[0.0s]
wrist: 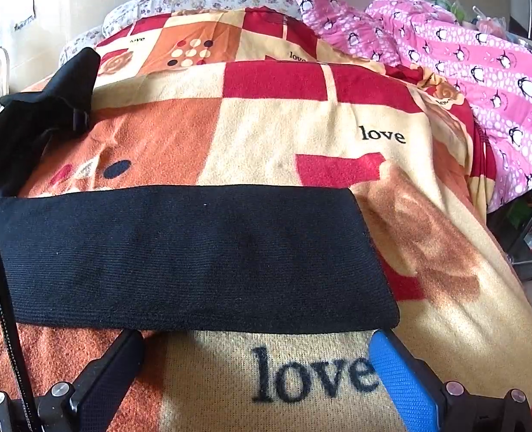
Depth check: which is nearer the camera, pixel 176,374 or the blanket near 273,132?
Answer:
Pixel 176,374
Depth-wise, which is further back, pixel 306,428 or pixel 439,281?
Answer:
Pixel 439,281
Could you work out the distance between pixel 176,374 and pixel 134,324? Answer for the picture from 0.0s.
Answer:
About 2.8 centimetres
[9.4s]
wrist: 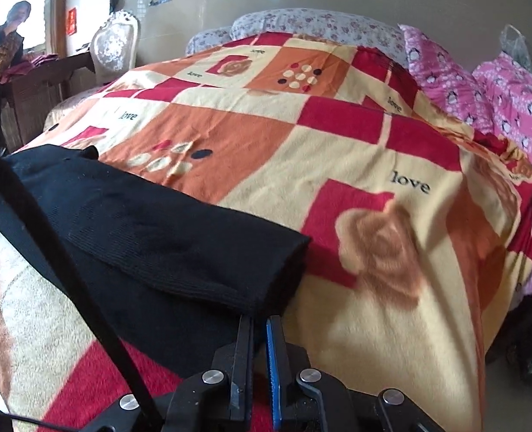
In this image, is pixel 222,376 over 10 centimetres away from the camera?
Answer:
No
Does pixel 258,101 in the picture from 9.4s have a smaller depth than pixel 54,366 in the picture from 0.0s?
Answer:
No
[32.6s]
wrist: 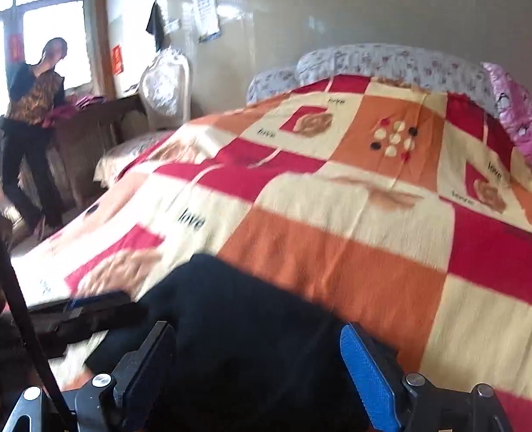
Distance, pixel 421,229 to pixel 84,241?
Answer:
About 48.9 centimetres
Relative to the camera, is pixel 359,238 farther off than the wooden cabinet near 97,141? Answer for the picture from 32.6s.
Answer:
No
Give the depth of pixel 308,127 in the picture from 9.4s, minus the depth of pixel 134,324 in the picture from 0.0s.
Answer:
27.6 centimetres
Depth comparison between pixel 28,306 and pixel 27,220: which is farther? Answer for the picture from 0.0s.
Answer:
Pixel 27,220
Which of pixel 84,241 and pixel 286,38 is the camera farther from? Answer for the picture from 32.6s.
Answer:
Pixel 286,38
